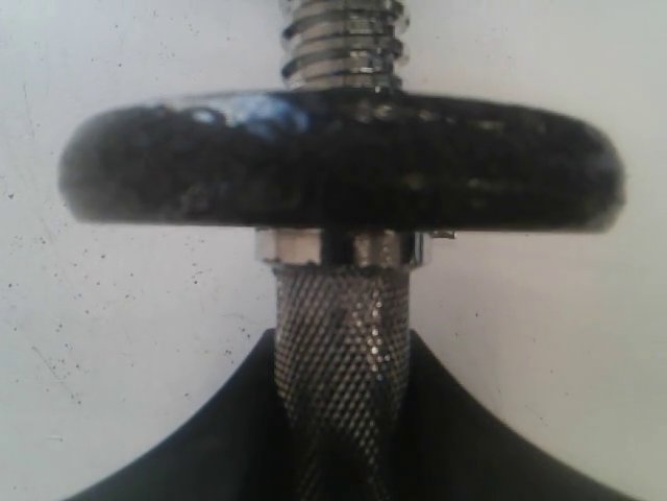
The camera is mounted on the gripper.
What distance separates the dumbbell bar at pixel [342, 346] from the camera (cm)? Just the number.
8.1
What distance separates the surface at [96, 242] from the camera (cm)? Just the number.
14.2
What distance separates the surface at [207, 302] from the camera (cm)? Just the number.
14.2
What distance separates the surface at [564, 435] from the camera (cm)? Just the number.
16.0
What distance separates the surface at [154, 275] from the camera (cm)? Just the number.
14.2
